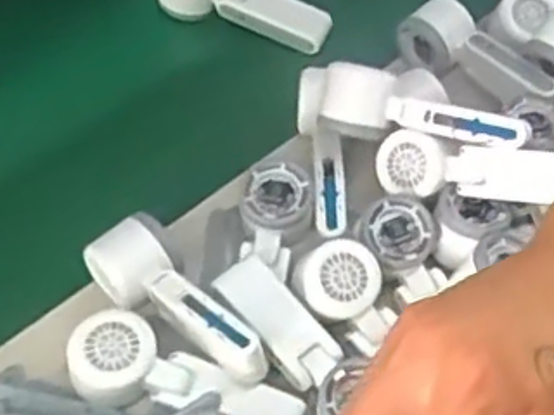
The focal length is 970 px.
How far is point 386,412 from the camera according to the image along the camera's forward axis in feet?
1.220

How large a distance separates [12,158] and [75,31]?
0.497ft

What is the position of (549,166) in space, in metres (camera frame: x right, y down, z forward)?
(0.212, -0.032, 0.731)

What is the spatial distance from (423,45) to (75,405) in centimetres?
42.8

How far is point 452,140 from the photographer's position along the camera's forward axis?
73.9cm

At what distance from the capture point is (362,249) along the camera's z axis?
71.3cm

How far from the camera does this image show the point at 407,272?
2.419 ft

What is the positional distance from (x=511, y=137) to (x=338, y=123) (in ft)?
0.454

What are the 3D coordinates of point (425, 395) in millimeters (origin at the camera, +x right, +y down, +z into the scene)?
(56, 71, 365)

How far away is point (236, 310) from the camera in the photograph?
27.93 inches

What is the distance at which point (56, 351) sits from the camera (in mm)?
746

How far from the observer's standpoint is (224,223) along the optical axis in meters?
0.799

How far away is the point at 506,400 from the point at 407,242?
0.385m

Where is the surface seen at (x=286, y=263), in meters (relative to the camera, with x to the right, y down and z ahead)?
(0.009, 0.042, 0.739)

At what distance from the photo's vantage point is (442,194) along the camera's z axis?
0.742m

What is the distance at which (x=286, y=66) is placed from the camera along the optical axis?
3.063 feet

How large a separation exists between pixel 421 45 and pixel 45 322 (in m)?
0.399

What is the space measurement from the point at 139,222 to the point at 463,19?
0.337 meters
